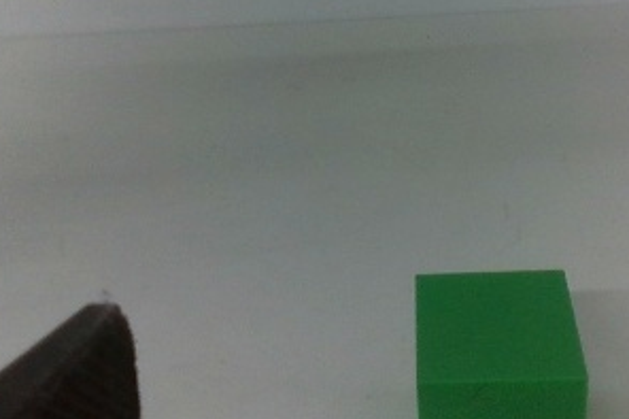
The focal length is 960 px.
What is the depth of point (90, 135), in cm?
53.1
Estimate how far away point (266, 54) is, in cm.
60.9
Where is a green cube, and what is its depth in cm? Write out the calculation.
Position in the image: (498, 375)
Endpoints: (418, 386), (588, 383)
Size in pixels = √((588 - 418)² + (386 - 383)²) = 170 px
True size ≈ 5.0 cm
Distance = focal length × true size / size in pixels = 960 × 5.0 / 170 = 28.2 cm
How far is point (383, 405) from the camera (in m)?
0.358
